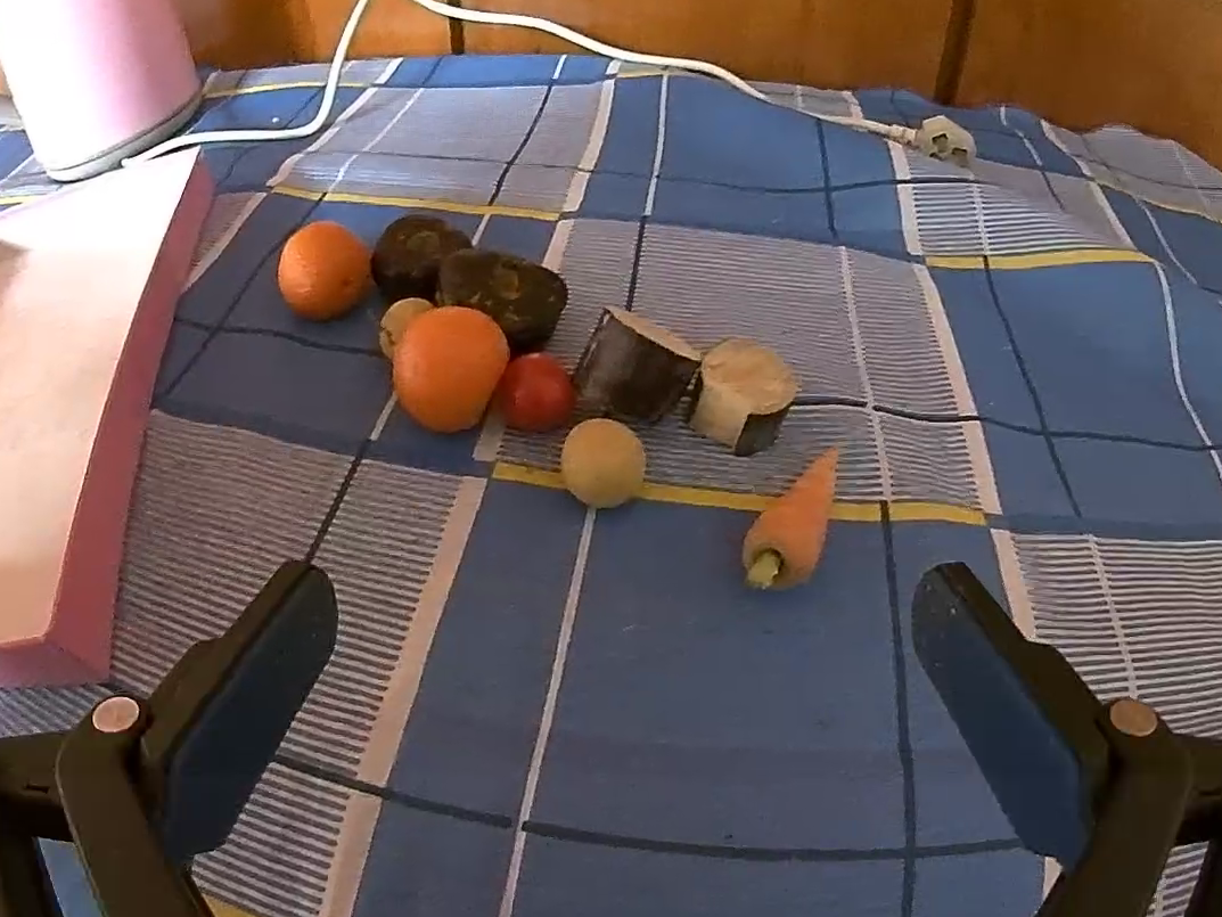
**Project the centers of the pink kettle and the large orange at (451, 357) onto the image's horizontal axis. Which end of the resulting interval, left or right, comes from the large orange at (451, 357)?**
right

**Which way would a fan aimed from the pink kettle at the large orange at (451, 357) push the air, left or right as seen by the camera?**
right

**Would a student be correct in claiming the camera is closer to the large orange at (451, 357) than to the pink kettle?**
yes

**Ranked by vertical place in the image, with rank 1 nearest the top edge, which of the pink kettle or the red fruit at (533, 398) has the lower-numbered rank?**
the pink kettle

